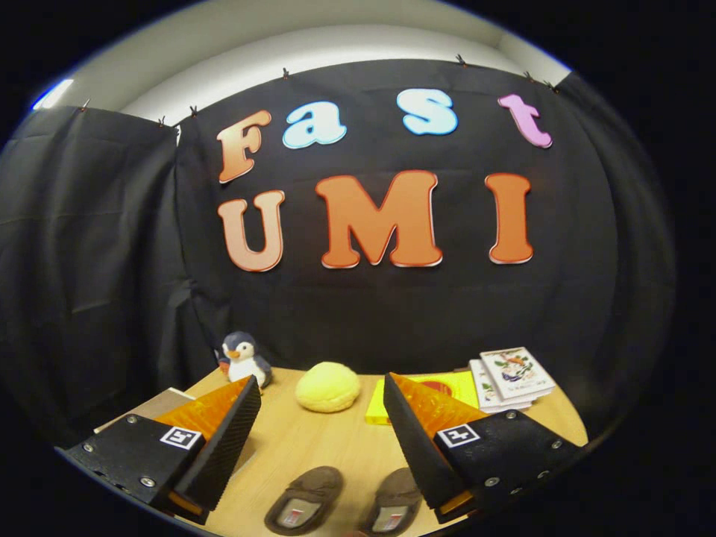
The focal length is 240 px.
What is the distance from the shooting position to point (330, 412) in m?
0.493

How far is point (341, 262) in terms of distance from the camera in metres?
0.728

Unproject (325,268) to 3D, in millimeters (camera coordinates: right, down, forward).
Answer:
(-98, -2, 741)

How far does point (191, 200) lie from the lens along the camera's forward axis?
32.28 inches

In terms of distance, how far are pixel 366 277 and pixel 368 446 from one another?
51.8cm

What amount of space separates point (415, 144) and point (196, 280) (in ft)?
3.273

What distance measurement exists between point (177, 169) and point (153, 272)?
1.855 ft

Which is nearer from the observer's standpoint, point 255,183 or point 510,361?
point 510,361

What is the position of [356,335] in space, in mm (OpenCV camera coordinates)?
(0, 243, 747)

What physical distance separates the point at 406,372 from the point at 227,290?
75.4 cm

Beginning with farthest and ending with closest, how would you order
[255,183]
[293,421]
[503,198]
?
1. [255,183]
2. [503,198]
3. [293,421]

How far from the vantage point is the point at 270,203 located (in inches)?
29.48

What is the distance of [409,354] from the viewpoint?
716 mm

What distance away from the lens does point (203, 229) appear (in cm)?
83.3

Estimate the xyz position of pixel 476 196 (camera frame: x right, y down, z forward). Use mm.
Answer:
(346, -237, 621)

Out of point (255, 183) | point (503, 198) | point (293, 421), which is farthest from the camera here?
point (255, 183)

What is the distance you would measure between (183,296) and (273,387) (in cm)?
57.6

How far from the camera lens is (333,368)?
1.828 ft

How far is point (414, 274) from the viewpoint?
68.6cm

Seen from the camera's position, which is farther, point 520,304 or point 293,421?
point 520,304

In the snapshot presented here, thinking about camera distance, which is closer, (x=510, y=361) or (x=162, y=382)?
(x=510, y=361)

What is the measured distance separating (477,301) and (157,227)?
120.0 cm

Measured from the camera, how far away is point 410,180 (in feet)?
2.125
